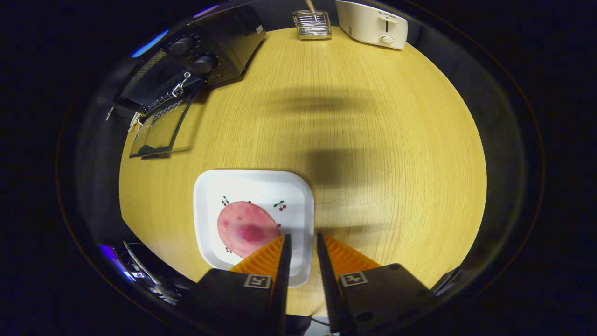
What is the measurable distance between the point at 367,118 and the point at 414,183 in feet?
0.361

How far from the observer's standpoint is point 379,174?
0.153 metres

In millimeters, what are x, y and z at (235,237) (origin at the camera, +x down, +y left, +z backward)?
(95, 82, -154)

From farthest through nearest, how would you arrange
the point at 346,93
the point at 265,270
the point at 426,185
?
the point at 346,93 > the point at 426,185 > the point at 265,270

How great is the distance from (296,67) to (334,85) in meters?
0.083

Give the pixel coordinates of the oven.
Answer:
(186, 70)

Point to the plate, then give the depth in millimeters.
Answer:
[254,186], 168 millimeters

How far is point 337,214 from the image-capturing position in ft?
0.497

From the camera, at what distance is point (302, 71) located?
0.641 feet

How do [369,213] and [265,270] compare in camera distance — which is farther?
[369,213]

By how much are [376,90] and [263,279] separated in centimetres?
27.2

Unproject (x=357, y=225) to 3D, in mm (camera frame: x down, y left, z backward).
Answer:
(69, -60, -146)

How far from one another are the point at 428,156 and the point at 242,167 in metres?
0.246

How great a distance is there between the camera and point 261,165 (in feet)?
0.570

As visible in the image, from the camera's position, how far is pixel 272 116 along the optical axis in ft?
0.606

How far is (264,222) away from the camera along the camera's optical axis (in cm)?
15.6

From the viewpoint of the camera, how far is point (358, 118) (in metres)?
0.168

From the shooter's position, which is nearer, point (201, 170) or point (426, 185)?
point (426, 185)

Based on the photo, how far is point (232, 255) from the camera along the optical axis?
15.5cm
